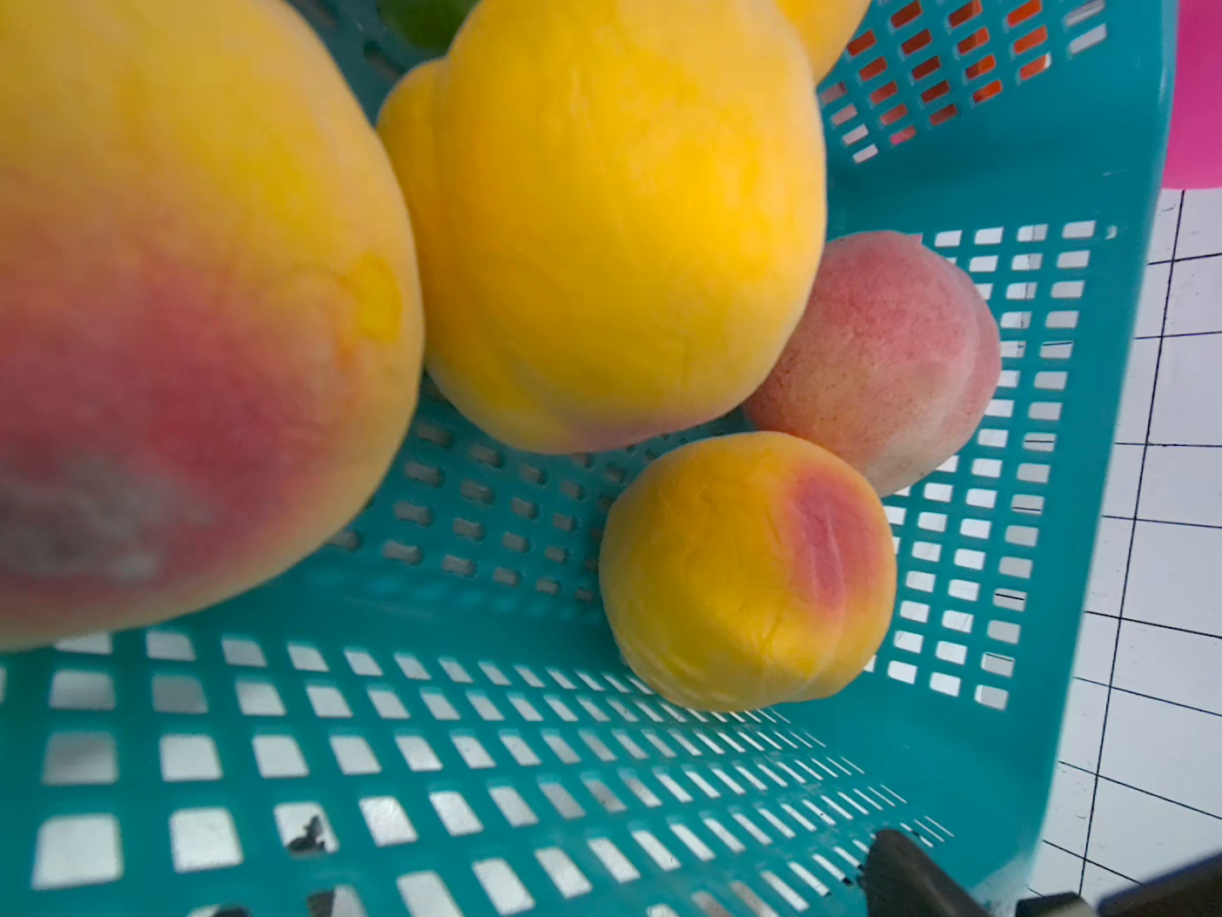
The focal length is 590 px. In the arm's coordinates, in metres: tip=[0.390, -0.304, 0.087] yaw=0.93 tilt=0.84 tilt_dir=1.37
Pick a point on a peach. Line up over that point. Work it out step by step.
Peach: pixel (745, 560)
Going straight down, the gripper lands at: (578, 854)
Offset right in the image ≈ 0.040 m
Offset up in the image ≈ 0.041 m
Image right, in the arm's axes = (cos(yaw), sin(yaw)) = (cos(0.93), sin(0.93)) = (0.598, 0.802)
Image up, in the arm's axes = (-sin(yaw), cos(yaw)) = (-0.802, 0.598)
Move = offset right · image right + offset up · image up = 0.040 · (0.598, 0.802) + 0.041 · (-0.802, 0.598) = (-0.009, 0.057) m
Target = tip + move = (0.390, -0.304) + (-0.009, 0.057) = (0.381, -0.247) m
Distance to move = √((-0.009)² + 0.057²) = 0.058 m
Already lined up (within 0.02 m)? 0.058 ≥ 0.02, so no
